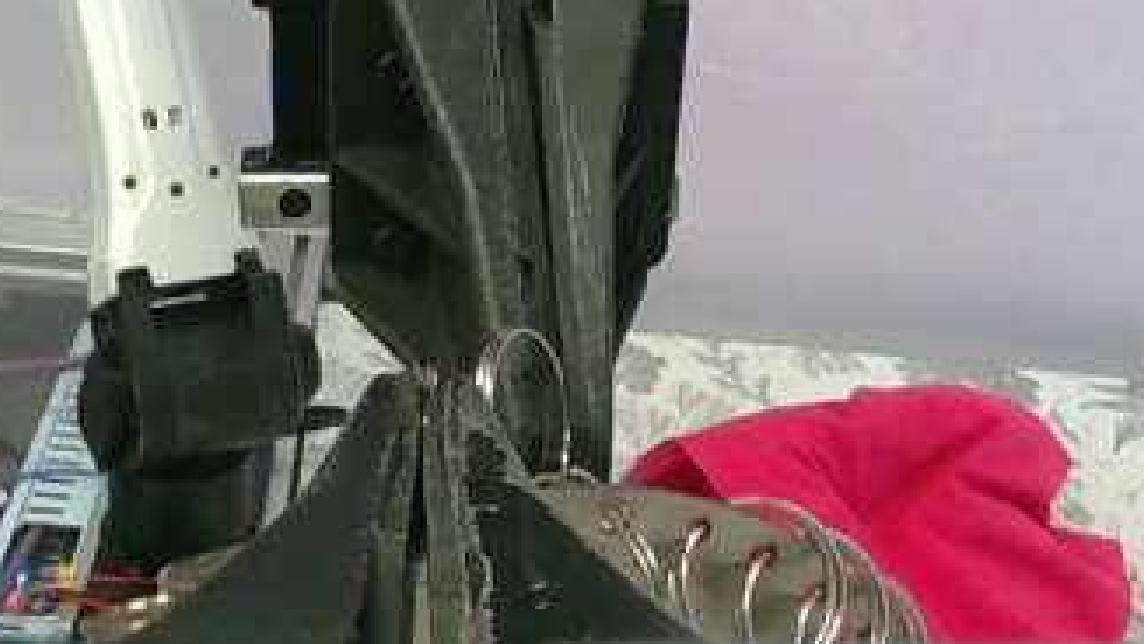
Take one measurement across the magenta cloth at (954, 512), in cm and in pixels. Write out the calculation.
Physical size ≈ 18.4 cm
Endpoints: (769, 413), (1127, 604)
Size in pixels = sqrt((1127 - 769)^2 + (604 - 413)^2) = 406 px
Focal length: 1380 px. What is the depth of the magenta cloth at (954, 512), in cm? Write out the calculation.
Depth = focal length * physical size / size in pixels = 1380 * 18.4 / 406 = 62.5 cm
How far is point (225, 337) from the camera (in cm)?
53.8
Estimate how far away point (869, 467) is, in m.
0.642
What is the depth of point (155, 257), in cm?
53.2
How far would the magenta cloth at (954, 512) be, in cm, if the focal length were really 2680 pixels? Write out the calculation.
Depth = focal length * physical size / size in pixels = 2680 * 18.4 / 406 = 121.5 cm
